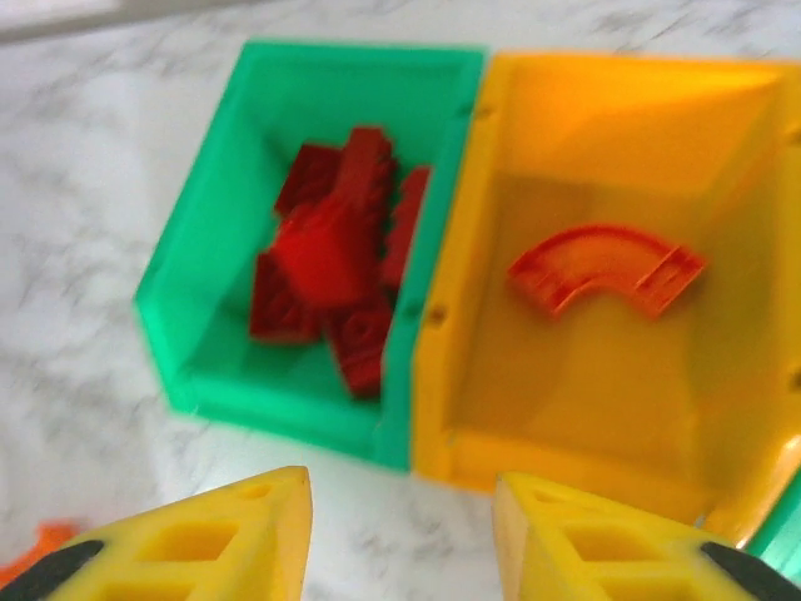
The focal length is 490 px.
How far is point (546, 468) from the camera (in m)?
0.18
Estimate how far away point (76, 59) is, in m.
0.38
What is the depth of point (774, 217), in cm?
17.6
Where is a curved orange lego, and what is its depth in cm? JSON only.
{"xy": [605, 266], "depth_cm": 23.5}
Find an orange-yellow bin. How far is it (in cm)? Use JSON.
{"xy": [588, 407], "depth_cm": 22.5}
